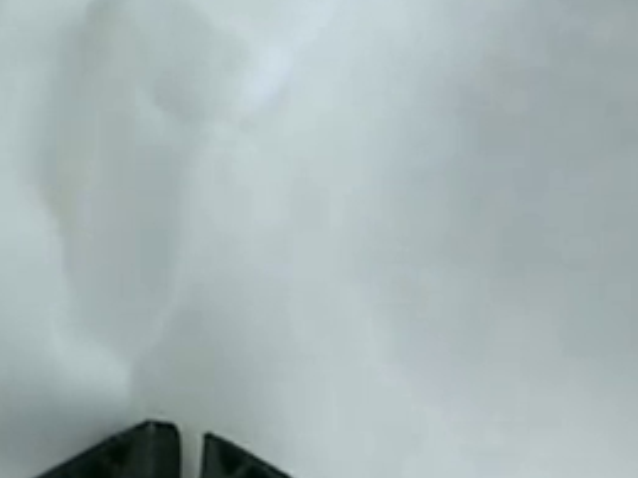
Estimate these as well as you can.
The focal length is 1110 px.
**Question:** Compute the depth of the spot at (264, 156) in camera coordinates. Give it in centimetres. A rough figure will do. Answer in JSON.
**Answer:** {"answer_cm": 12}

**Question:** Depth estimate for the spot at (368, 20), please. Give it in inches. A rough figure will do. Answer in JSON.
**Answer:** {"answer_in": 5}

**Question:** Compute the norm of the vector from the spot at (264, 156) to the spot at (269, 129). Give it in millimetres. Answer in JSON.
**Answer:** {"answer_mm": 3}

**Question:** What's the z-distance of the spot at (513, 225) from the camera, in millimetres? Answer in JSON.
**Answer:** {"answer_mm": 124}

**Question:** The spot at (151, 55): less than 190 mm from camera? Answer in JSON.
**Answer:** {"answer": true}

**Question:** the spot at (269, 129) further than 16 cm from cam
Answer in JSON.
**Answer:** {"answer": false}

